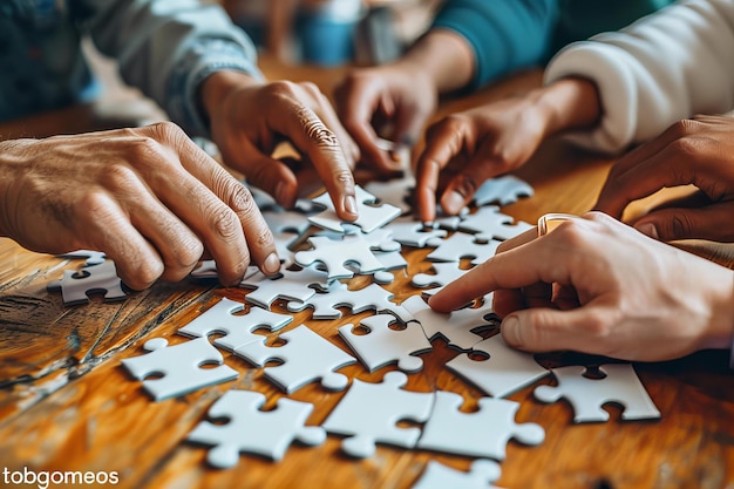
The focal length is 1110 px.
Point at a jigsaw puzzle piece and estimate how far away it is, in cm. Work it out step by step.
Location: (253, 428)
Edges: (189, 434), (323, 428)
Span in the image = √((323 − 189)² + (434 − 428)²) = 134 px
True span ≈ 6.0 cm
Depth = focal length × true span ÷ span in the image = 1110 × 6.0 ÷ 134 = 49.7 cm
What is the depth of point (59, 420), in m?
0.51
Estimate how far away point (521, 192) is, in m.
0.71
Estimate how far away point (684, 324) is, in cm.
52.3
